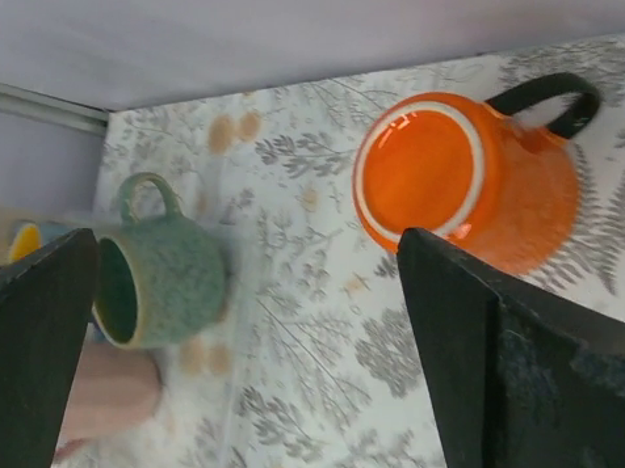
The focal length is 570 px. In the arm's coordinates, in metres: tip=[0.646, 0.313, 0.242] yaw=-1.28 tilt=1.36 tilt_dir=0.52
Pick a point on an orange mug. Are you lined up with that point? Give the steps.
Orange mug: at (468, 177)
Spot straight below the gripper: (572, 314)
Offset right in the picture ~ 0.000 m
Offset up in the picture ~ 0.052 m
Picture right, in the arm's axes = (cos(yaw), sin(yaw)) = (cos(-1.28), sin(-1.28)) = (0.287, -0.958)
Picture up, in the arm's axes = (-sin(yaw), cos(yaw)) = (0.958, 0.287)
Move = offset right * picture right + offset up * picture up = 0.000 * (0.287, -0.958) + 0.052 * (0.958, 0.287) = (0.050, 0.015) m
Target = tip + move = (0.646, 0.313) + (0.050, 0.015) = (0.696, 0.328) m
Distance to move = sqrt(0.050**2 + 0.015**2) = 0.052 m
Lined up (within 0.02 m)? 0.052 >= 0.02, so no
